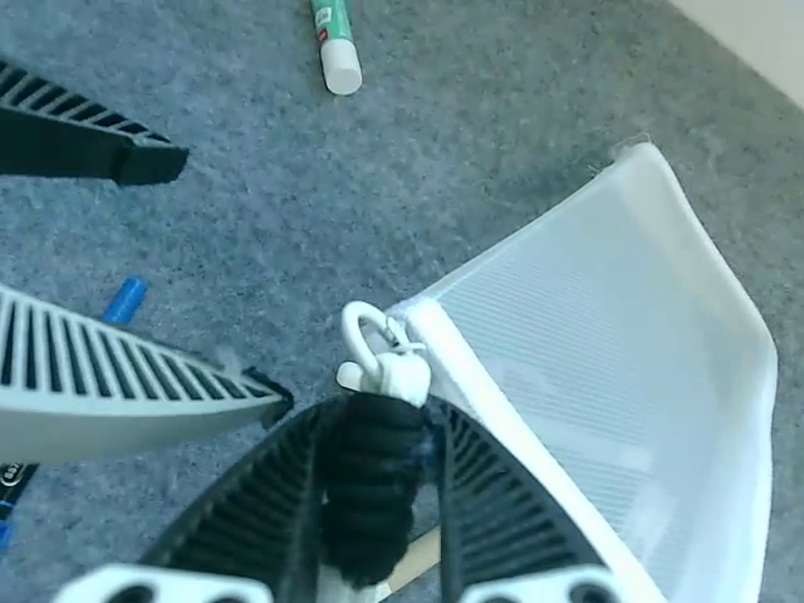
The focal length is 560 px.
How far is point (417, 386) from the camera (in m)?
0.119
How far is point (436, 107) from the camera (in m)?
0.328
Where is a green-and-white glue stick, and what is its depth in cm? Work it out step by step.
Location: (333, 32)
Edge pixels: (320, 49), (352, 43)
Apparent size = sqrt((352 - 320)^2 + (49 - 43)^2) = 33 px
True size ≈ 1.8 cm
Distance from the camera = focal length * true size / apparent size = 560 * 1.8 / 33 = 30.5 cm
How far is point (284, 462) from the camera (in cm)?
10.1
